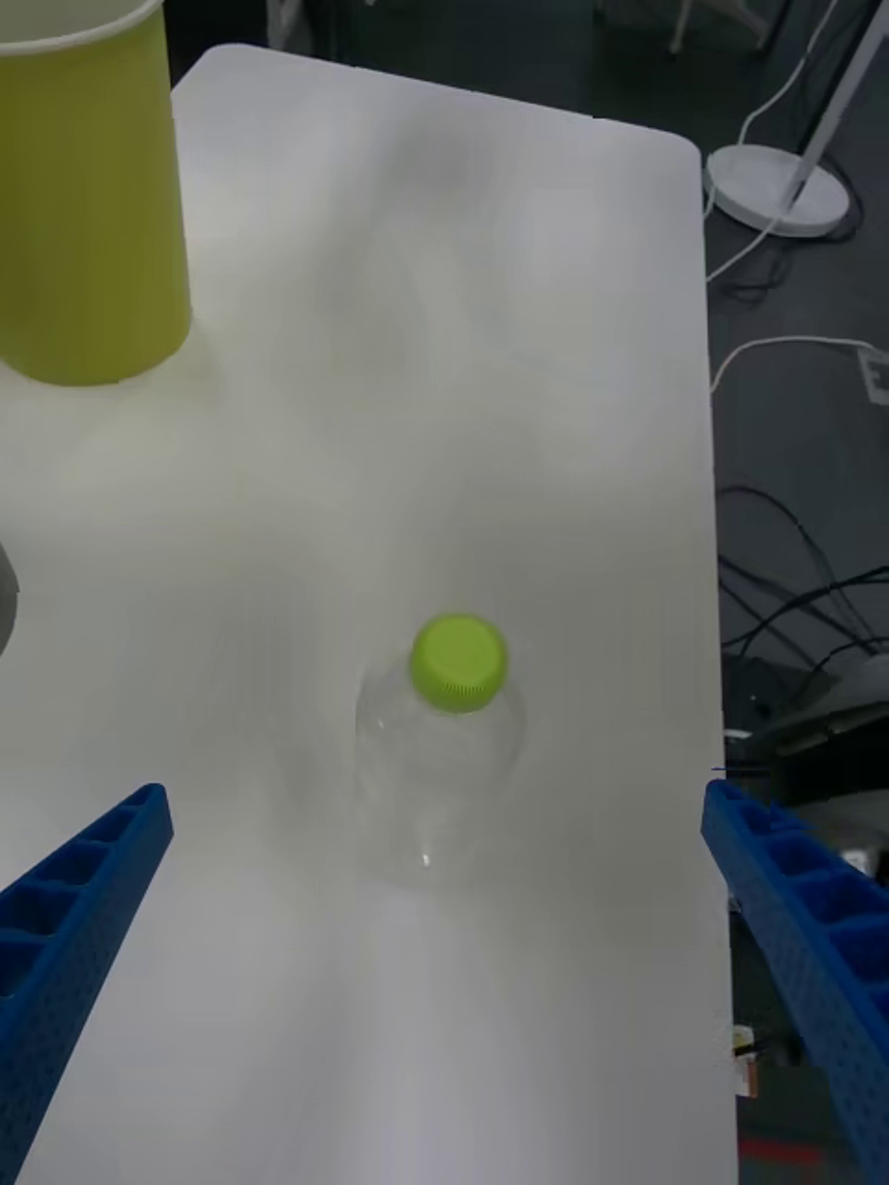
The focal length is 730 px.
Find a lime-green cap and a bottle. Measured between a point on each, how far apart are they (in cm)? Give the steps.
Lime-green cap: pixel (454, 663), depth ≈ 22.7 cm
Bottle: pixel (434, 747), depth ≈ 24.5 cm
Offset across the image ≈ 3.1 cm
Depth offset = 24.5 - 22.7 = 1.8 cm
Total distance = √(offset across the image² + depth offset²) = √(3.1² + 1.8²) = 3.6 cm
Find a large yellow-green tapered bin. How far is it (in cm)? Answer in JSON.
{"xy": [91, 208], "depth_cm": 44.3}
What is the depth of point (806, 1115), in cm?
84.3
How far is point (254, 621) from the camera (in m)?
0.462
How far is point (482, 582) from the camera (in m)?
0.498
